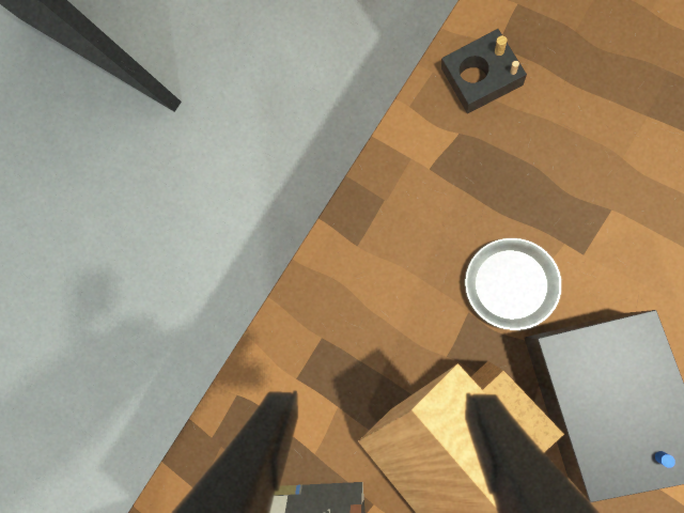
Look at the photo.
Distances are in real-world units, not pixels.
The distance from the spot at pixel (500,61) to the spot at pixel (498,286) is 24 cm.
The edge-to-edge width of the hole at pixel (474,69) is 3 cm.
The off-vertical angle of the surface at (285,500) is 46 degrees.
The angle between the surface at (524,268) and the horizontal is 0 degrees.
